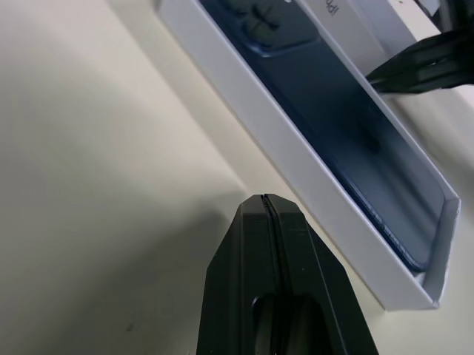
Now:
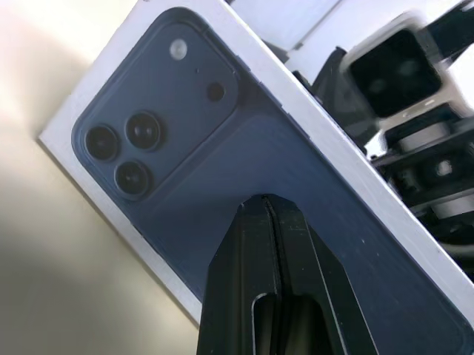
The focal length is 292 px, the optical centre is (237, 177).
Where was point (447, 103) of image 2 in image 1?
out of view
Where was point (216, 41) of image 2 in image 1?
out of view
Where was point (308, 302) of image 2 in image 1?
on the gripper
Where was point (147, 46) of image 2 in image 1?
out of view
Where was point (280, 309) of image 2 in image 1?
on the gripper
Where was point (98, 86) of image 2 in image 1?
out of view
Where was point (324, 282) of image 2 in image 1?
on the gripper
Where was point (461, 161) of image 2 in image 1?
out of view
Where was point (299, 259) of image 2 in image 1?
on the gripper
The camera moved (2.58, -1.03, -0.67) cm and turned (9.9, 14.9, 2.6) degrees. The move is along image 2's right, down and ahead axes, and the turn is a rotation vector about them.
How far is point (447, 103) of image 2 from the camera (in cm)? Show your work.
In image 1: out of view, so can't triangulate
Estimated depth ~ 15.4 cm
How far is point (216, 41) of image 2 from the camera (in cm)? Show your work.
In image 1: out of view, so can't triangulate
Estimated depth ~ 9.5 cm
